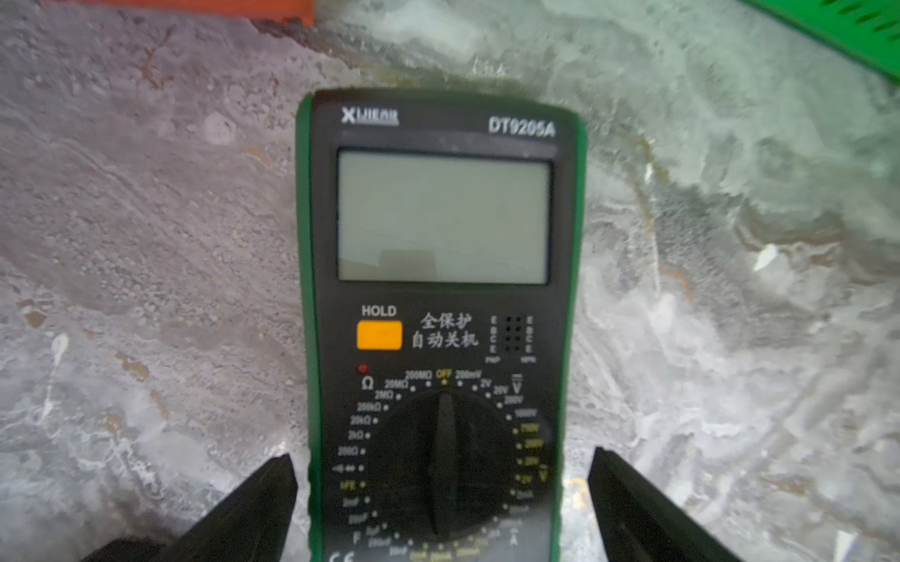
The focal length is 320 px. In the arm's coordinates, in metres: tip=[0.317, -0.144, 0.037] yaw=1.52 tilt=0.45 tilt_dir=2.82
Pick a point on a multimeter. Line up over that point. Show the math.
Multimeter: pixel (442, 180)
Going straight down, the gripper lands at: (442, 465)
Error right in the picture: about 0.000 m
Error up in the picture: about 0.079 m
Picture right, in the arm's axes = (cos(yaw), sin(yaw)) = (cos(1.52), sin(1.52)) = (0.051, 0.999)
Picture up, in the arm's axes = (-sin(yaw), cos(yaw)) = (-0.999, 0.051)
Move = error right * picture right + error up * picture up = 0.000 * (0.051, 0.999) + 0.079 * (-0.999, 0.051) = (-0.079, 0.004) m
Target = tip + move = (0.317, -0.144) + (-0.079, 0.004) = (0.238, -0.140) m
Distance to move = sqrt((-0.079)^2 + 0.004^2) = 0.079 m
Lined up already (within 0.02 m)? 0.079 >= 0.02, so no
